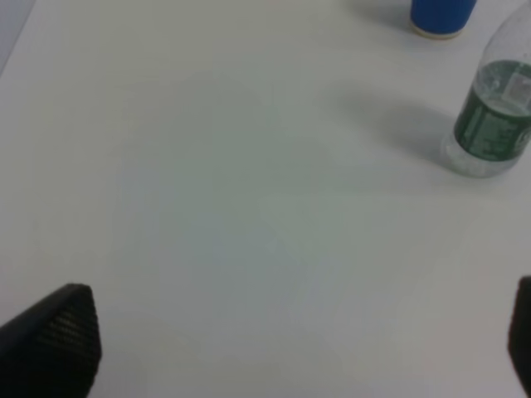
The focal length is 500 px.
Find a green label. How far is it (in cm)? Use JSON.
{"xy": [494, 116], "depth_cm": 34.5}
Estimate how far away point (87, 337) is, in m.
0.115
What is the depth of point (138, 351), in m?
0.320
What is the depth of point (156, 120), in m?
0.457
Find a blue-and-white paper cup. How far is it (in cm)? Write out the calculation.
Position in the image: (441, 16)
Edge pixels: (410, 19), (468, 19)
Size in the image = 468 - 410 = 58 px
Actual size ≈ 5.6 cm
Distance from the camera = focal length · actual size / size in the image = 500 · 5.6 / 58 = 48.3 cm
